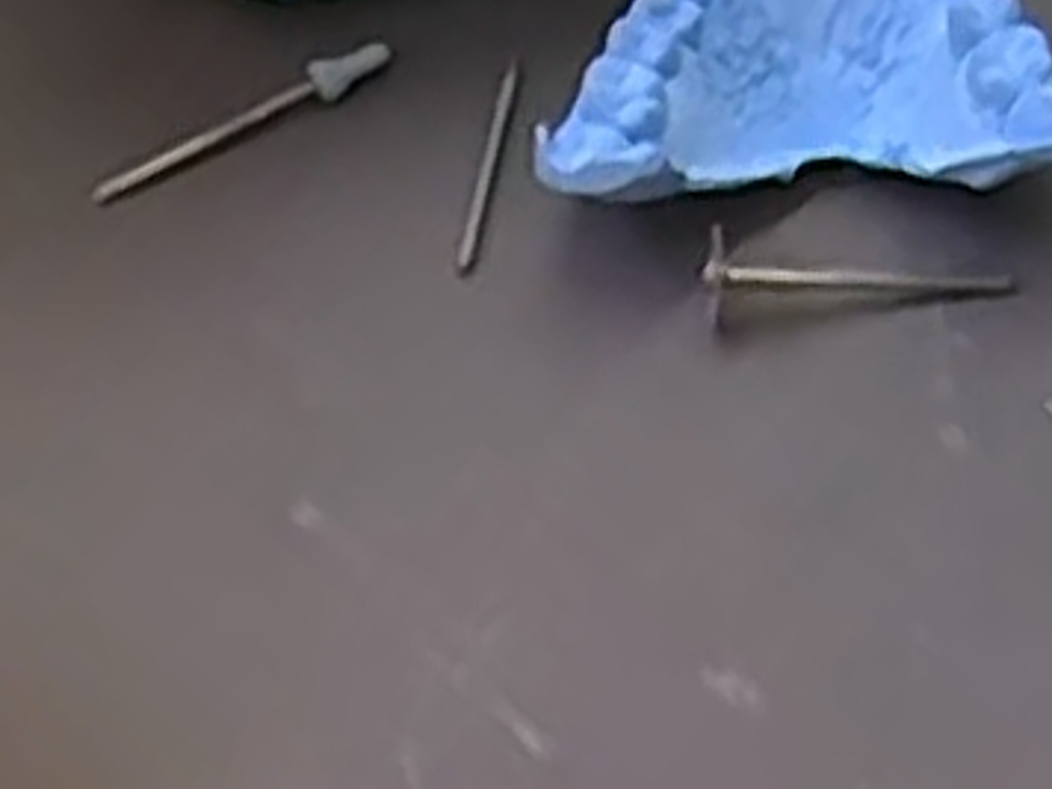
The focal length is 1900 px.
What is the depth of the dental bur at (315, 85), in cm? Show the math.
Opposite edges: (96, 185), (392, 53)
Real span ≈ 5.0 cm
Apparent span = √((392 - 96)² + (185 - 53)²) = 324 px
Depth = focal length × real span / apparent span = 1900 × 5.0 / 324 = 29.3 cm
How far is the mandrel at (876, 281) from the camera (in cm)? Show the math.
Opposite edges: (709, 235), (1014, 291)
Real span ≈ 4.4 cm
Apparent span = √((1014 - 709)² + (291 - 235)²) = 310 px
Depth = focal length × real span / apparent span = 1900 × 4.4 / 310 = 27.0 cm
